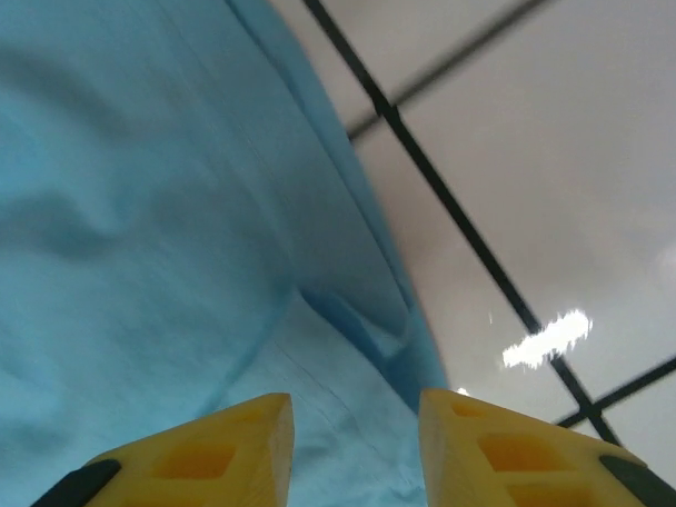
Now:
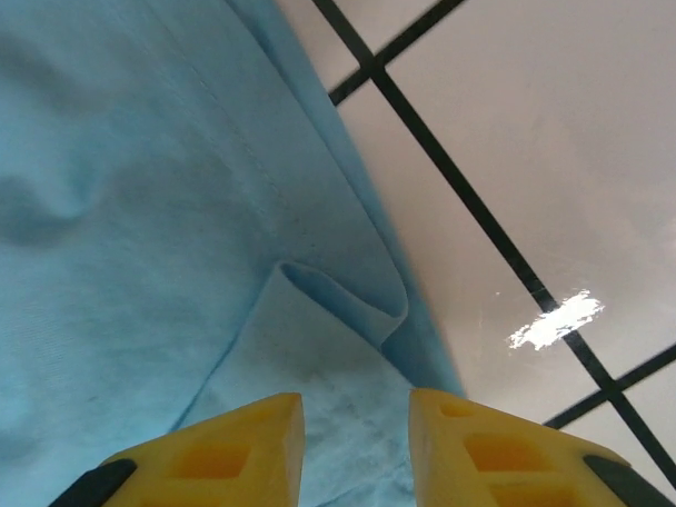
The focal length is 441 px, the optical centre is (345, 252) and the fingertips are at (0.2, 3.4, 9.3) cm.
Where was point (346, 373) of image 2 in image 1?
[349, 387]
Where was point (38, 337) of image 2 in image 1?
[73, 340]
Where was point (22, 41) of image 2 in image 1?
[77, 75]
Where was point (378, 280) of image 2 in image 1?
[383, 302]
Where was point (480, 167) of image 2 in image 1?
[480, 201]
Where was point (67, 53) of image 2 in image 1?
[116, 88]
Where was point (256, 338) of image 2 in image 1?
[271, 351]
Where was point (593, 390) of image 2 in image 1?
[572, 410]
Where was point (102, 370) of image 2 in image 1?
[131, 374]
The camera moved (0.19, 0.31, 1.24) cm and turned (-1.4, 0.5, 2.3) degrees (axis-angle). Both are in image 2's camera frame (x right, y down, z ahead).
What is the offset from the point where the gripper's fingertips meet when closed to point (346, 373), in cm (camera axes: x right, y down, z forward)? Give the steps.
In image 1: (349, 387)
Lens distortion: small
Without the rotation = (349, 387) rotated by (1.4, -0.5, -2.3) degrees = (350, 375)
Shift in x = 350 - 346 = 4 px, too small to triangulate
Estimated depth ≈ 11.3 cm
Right of the camera = (x - centre x) × depth / focal length = (346 - 345) × 11.3 / 441 = 0.0 cm
Down from the camera = (y - centre y) × depth / focal length = (373 - 252) × 11.3 / 441 = 3.1 cm
Offset = (right, down, depth) - fingertips = (0.0, 3.1, 11.3) - (0.2, 3.4, 9.3) = (-0.2, -0.3, 2.0) cm
Is that point where the fingertips would close? no
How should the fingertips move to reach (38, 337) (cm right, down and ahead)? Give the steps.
In image 1: (73, 340)
Lens distortion: small
Without the rotation = (73, 340) rotated by (1.4, -0.5, -2.3) degrees = (73, 340)
Shift in x = 73 - 38 = 35 px
Pixels from centre = 73 - 345 = -272 px
Depth = (focal length × move right - pixels from centre × move ahead) / shift = (441 × 0.19 - (-272) × 1.24) / 35 = (83.79 - (-337.28)) / 35 = 421.07 / 35 = 12.0 cm
Right of the camera = (x - centre x) × depth / focal length = (38 - 345) × 12.0 / 441 = -8.4 cm
Down from the camera = (y - centre y) × depth / focal length = (337 - 252) × 12.0 / 441 = 2.3 cm
Offset = (right, down, depth) - fingertips = (-8.4, 2.3, 12.0) - (0.2, 3.4, 9.3) = (-8.6, -1.1, 2.7) cm
Is that point where the fingertips would close? no
